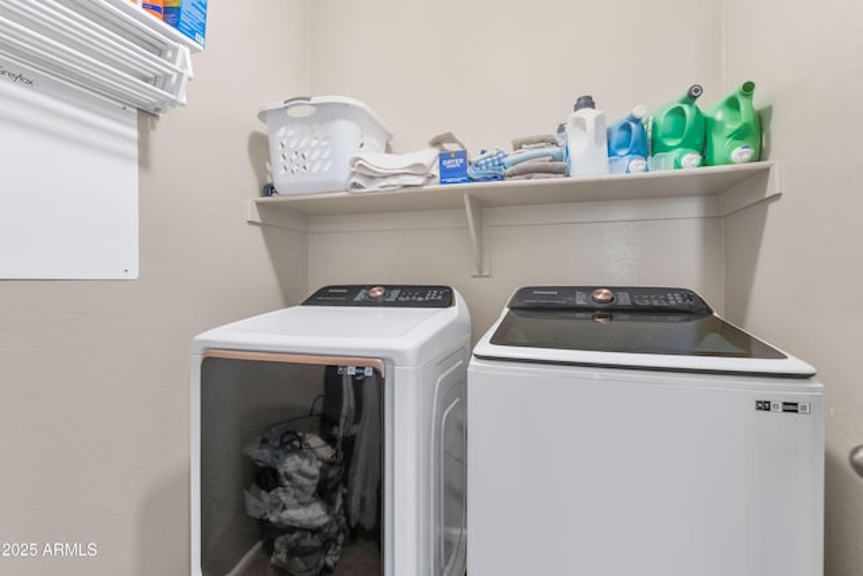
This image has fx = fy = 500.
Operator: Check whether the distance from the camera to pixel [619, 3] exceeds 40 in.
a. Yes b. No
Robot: a
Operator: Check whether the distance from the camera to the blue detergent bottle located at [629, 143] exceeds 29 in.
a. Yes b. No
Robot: a
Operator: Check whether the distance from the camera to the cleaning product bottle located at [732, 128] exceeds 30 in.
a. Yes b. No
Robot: a
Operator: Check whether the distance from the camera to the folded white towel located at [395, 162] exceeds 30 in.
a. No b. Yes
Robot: b
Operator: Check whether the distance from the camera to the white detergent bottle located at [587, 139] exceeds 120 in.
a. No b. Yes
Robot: a
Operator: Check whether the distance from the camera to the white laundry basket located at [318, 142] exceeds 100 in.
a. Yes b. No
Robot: b
